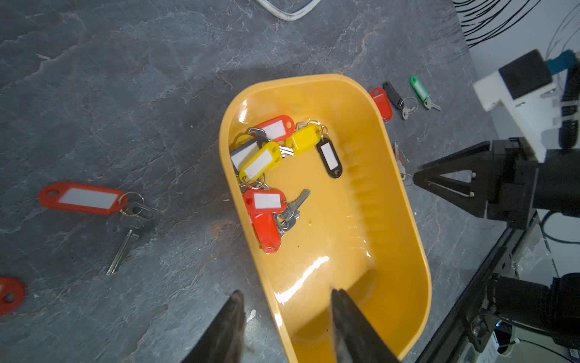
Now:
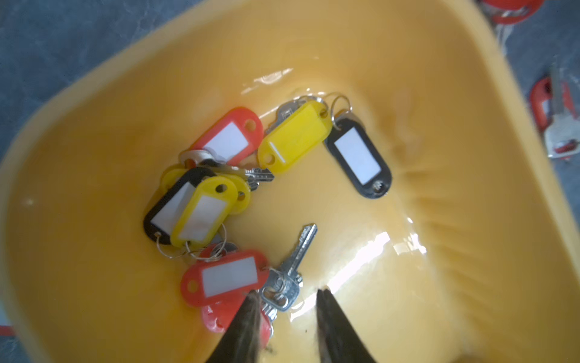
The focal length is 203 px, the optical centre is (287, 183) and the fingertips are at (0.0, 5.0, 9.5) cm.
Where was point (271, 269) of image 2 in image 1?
[286, 204]
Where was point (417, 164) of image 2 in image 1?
[353, 163]
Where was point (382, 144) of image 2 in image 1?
[339, 152]
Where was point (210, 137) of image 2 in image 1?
[266, 125]
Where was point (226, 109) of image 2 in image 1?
[278, 114]
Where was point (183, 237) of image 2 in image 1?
[246, 172]
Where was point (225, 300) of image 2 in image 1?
[264, 213]
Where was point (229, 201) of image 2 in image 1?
[273, 159]
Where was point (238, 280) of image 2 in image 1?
[271, 205]
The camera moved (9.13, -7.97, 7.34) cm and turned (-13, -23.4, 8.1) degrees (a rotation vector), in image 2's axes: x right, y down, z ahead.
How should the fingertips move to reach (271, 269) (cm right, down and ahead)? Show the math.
Same point in image 1: (286, 204)
Lens distortion: small
With the camera's turn undone = (286, 204) rotated by (13, 23.4, -8.1) degrees = (374, 151)
Parallax in y = 151 − 269 = -118 px
Pixels from centre = 151 − 183 = -32 px
Depth = (focal length × move down − pixels from centre × move ahead) / parallax = (203 × (-7.97) − (-32) × 7.34) / (-118) = (-1617.91 − (-234.88)) / (-118) = -1383.03 / (-118) = 11.7 cm
Right of the camera ≈ -1.0 cm
Down from the camera ≈ 4.6 cm
Offset = (right, down, depth) − fingertips = (-1.0, 4.6, 11.7) − (0.0, 5.0, 9.5) = (-1.0, -0.4, 2.2) cm
Between the fingers? no
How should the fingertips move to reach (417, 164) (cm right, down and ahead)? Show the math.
Same point in image 1: (353, 163)
Lens distortion: small
With the camera's turn undone = (353, 163) rotated by (13, 23.4, -8.1) degrees = (466, 82)
Parallax in y = 82 − 164 = -82 px
Pixels from centre = 82 − 183 = -101 px
Depth = (focal length × move down − pixels from centre × move ahead) / parallax = (203 × (-7.97) − (-101) × 7.34) / (-82) = (-1617.91 − (-741.34)) / (-82) = -876.57 / (-82) = 10.7 cm
Right of the camera = (x − centre x) × depth / focal length = (417 − 287) × 10.7 / 203 = 6.9 cm
Down from the camera = (y − centre y) × depth / focal length = (164 − 183) × 10.7 / 203 = -1.0 cm
Offset = (right, down, depth) − fingertips = (6.9, -1.0, 10.7) − (0.0, 5.0, 9.5) = (6.9, -6.0, 1.2) cm
Between the fingers? no
